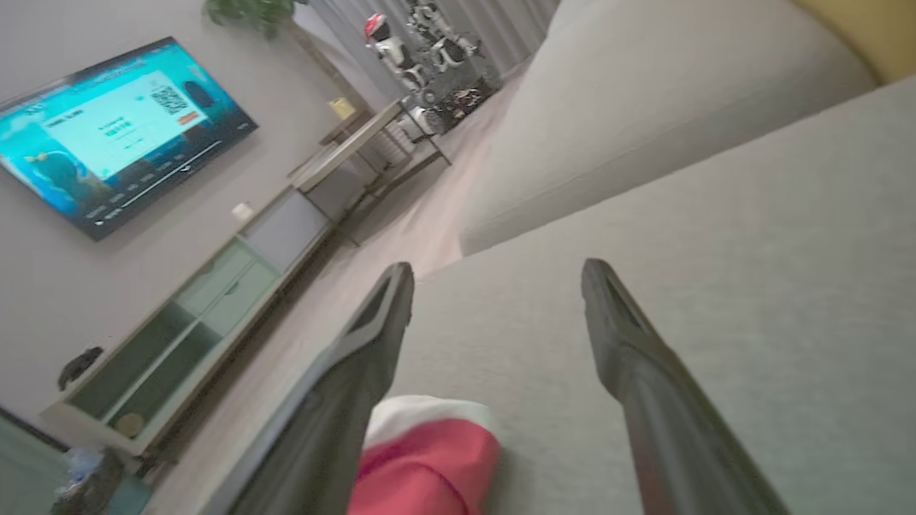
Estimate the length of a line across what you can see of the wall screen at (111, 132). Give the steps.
True span ≈ 73.7 cm
Endpoints: (72, 75), (157, 197)
Apparent span = √((157 − 72)² + (197 − 75)²) = 149 px
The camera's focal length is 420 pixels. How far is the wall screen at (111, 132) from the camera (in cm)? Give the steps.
Depth = focal length × true span / apparent span = 420 × 73.7 / 149 = 207.7 cm
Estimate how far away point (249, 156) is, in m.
2.695
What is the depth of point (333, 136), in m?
2.954
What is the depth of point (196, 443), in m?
1.735
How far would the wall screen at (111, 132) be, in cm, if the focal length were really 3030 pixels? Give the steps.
Depth = focal length × true span / apparent span = 3030 × 73.7 / 149 = 1498.7 cm
